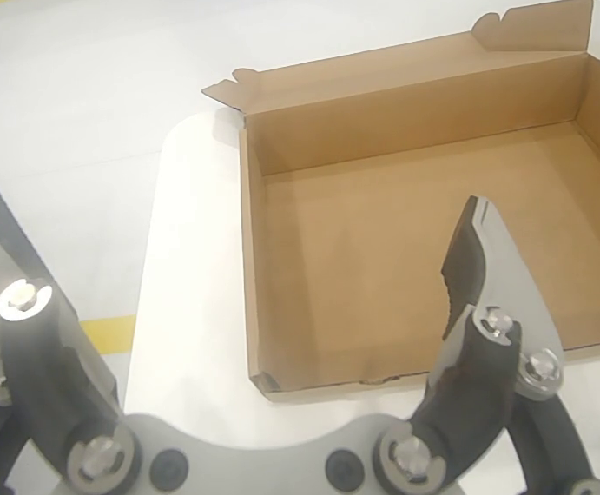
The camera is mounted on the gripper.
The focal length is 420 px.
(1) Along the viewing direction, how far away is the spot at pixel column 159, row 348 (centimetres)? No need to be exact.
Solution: 33 cm from the camera.
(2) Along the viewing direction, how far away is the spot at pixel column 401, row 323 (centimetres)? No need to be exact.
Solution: 32 cm from the camera.
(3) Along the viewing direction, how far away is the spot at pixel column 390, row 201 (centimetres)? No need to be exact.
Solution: 38 cm from the camera.
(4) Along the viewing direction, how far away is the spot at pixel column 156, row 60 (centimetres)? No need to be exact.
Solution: 179 cm from the camera.
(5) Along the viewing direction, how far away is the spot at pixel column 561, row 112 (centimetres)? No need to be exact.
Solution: 38 cm from the camera.
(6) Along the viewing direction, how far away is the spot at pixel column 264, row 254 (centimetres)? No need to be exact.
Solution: 33 cm from the camera.
